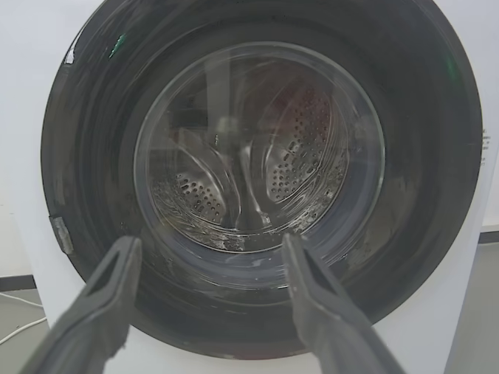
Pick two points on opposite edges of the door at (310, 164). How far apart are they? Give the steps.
Physical size ≈ 48.6 cm
Edges: (41, 164), (479, 164)
Size in pixels = 479 - 41 = 438 px
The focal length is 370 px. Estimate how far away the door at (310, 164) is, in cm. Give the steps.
Depth = focal length · physical size / size in pixels = 370 · 48.6 / 438 = 41.1 cm
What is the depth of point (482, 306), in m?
0.917
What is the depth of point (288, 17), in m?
0.360
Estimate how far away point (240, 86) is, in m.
0.423
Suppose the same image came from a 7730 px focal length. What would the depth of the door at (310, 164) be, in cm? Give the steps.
Depth = focal length · physical size / size in pixels = 7730 · 48.6 / 438 = 857.7 cm
